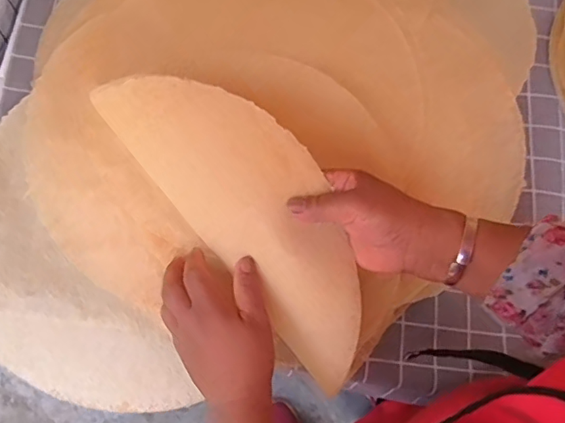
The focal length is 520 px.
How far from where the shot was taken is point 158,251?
51.3 centimetres

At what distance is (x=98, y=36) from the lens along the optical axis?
56.2 centimetres

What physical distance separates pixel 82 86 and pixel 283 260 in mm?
300

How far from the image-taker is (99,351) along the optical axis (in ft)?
1.653

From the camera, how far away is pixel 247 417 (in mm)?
386

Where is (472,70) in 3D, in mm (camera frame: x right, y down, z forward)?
(215, -160, 598)

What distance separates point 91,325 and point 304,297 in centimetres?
21.9

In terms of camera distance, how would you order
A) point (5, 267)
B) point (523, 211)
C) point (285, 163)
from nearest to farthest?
point (285, 163)
point (5, 267)
point (523, 211)

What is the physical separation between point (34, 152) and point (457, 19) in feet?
1.647

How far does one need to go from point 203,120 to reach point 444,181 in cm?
27.3

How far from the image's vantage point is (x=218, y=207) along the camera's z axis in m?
0.447

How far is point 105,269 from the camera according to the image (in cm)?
51.0

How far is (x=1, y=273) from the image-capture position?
0.502 meters

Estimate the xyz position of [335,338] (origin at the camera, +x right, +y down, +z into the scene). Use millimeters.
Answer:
(45, 108, 441)

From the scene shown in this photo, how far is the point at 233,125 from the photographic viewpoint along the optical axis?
42.9cm

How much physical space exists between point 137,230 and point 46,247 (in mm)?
95

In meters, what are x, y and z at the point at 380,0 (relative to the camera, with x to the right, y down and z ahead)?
(0.114, -0.248, 0.611)

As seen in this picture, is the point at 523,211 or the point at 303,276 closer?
the point at 303,276

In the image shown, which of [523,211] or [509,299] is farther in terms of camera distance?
[523,211]

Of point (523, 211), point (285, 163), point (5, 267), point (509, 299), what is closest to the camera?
point (509, 299)

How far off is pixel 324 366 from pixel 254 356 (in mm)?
77

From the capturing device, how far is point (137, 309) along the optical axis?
1.656 feet

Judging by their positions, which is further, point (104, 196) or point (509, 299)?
point (104, 196)
